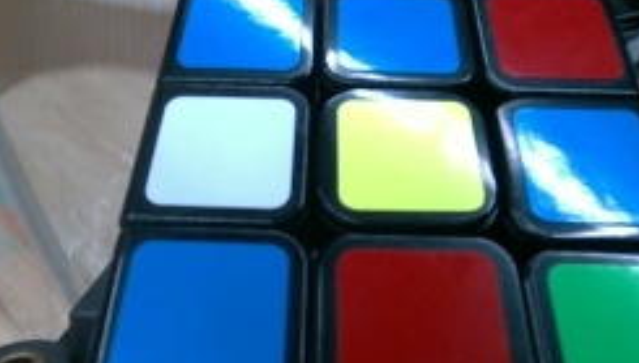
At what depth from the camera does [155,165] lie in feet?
0.249

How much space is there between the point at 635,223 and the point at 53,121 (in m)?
0.346

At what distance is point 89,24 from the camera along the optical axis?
420 mm

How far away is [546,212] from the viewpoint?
0.233 ft

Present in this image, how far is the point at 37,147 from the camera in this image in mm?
330

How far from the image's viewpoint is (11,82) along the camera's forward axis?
373mm

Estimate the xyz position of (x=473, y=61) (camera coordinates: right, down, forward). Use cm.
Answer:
(2.3, -1.8, 8.7)

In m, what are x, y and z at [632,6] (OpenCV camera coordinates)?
(1.066, -0.595, 1.948)

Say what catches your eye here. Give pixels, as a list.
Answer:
- scrambled puzzle cube (408, 233)

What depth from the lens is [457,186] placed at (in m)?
0.074

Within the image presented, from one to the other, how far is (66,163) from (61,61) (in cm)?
10.7

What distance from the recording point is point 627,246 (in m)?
0.069

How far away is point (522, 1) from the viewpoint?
94 millimetres
